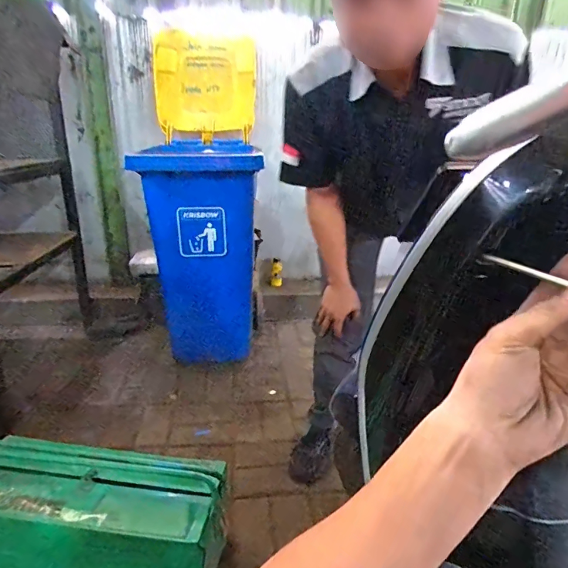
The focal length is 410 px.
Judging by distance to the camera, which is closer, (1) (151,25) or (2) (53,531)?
(2) (53,531)

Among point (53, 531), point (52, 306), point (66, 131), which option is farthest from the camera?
point (52, 306)

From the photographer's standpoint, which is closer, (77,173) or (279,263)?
(77,173)

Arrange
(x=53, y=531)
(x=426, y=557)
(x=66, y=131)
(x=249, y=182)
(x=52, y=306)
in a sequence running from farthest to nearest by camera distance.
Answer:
(x=52, y=306), (x=66, y=131), (x=249, y=182), (x=53, y=531), (x=426, y=557)

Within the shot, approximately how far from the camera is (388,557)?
234 mm

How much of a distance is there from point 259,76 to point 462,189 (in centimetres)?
185.2

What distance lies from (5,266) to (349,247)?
48.56 inches

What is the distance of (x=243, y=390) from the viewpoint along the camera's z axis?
1.769 m

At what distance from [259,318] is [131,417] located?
71.9cm

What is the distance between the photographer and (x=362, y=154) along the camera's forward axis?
0.884 metres

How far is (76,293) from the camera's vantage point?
2.322 m

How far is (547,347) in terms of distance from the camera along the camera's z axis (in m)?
0.271

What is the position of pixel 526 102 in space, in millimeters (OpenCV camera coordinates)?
(83, -62, 141)

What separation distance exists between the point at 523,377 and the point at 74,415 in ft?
5.170

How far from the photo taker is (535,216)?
319mm

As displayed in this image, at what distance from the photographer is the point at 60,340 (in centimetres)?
214.7

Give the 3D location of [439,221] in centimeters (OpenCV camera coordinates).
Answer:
(13.6, -5.5, 35.8)

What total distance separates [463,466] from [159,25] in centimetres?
212.5

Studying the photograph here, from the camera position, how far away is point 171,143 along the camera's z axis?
5.939 ft

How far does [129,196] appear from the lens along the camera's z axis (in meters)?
2.204

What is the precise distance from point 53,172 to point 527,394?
1.981 meters

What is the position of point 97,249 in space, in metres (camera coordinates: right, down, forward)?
(-1.035, -0.191, 2.273)

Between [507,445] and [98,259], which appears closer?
[507,445]
